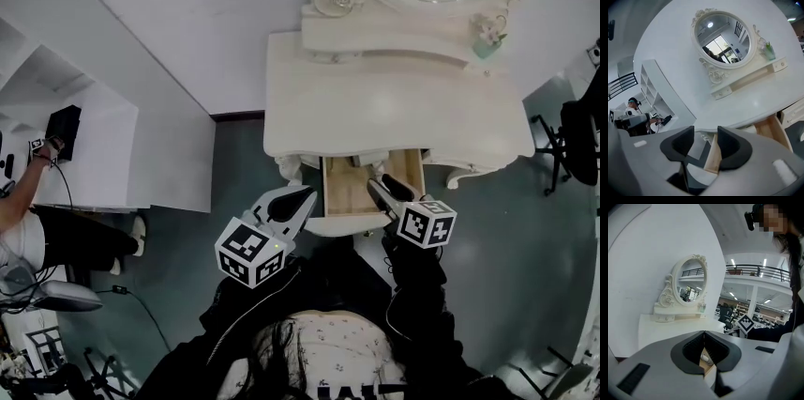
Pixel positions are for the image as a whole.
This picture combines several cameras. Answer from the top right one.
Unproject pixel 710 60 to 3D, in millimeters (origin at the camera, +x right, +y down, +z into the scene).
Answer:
(43, -332, 460)

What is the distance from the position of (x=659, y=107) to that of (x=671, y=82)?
75.4 cm

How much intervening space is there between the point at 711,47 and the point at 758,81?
49.6cm

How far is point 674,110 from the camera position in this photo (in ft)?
2.688

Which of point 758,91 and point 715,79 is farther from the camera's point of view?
point 715,79

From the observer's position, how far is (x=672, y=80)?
0.820 metres

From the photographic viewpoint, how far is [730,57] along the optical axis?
42.9cm

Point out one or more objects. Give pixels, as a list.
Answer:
- ornate oval mirror (722, 38)

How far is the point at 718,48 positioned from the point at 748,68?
1.053 feet

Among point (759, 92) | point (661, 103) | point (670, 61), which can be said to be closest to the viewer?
point (759, 92)

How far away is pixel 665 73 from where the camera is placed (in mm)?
802

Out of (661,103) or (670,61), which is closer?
(670,61)

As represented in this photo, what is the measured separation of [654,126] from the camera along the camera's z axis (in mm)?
1126

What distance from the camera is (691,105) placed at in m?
0.934

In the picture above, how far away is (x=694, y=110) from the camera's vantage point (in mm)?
978

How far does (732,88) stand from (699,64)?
0.418 m

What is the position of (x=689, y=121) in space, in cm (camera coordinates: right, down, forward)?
(-29.3, 40.8, 95.7)

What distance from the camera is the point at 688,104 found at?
0.966 metres
